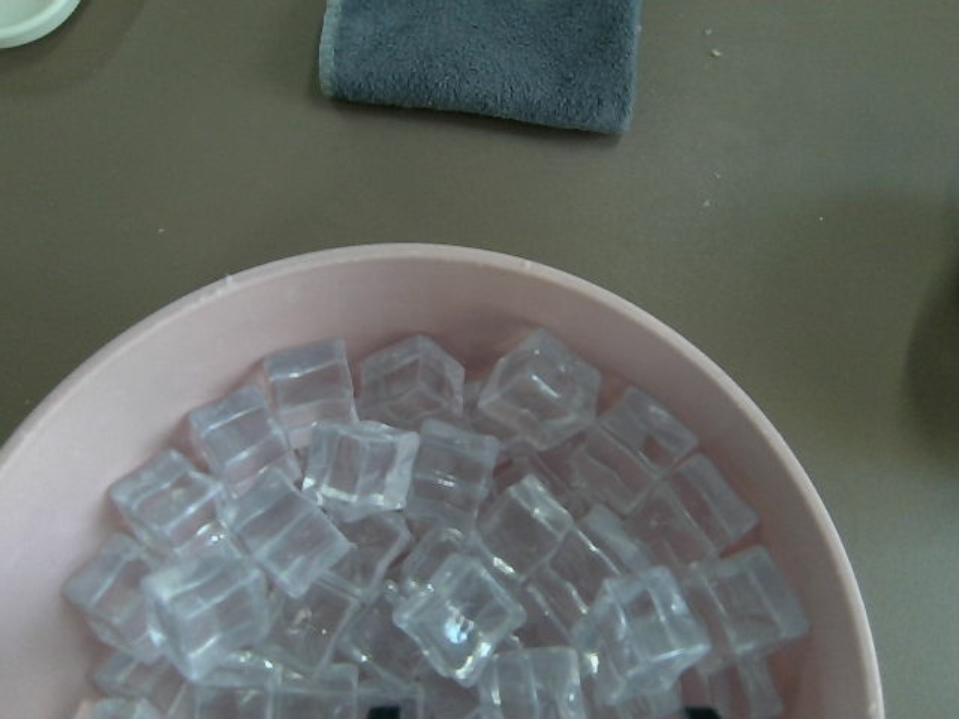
The ice at [361, 463] is approximately 28 mm in width.
The camera is separated from the ice at [361, 463] by 187 mm.
